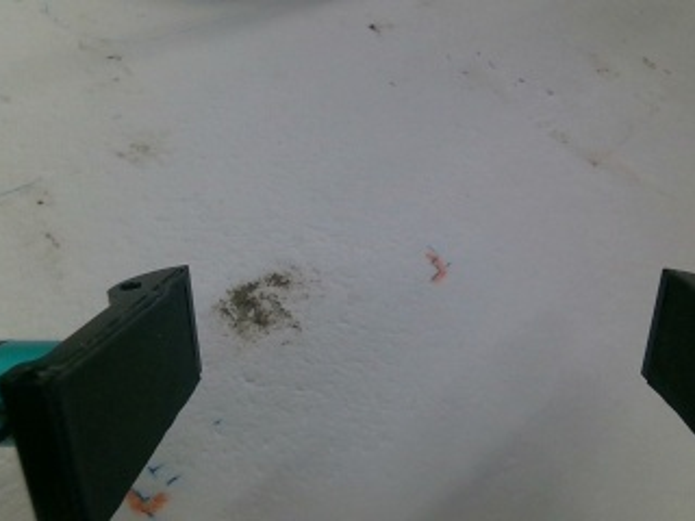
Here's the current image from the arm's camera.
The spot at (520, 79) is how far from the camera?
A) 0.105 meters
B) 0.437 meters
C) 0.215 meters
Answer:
C
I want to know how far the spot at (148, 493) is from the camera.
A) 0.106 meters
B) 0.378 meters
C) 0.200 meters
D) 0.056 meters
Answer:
A
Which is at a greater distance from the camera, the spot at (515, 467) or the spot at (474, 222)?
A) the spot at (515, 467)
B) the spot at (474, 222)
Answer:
B
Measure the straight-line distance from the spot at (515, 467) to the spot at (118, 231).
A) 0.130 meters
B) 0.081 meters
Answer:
A
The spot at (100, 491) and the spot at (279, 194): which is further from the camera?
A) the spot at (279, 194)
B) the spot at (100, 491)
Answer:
A
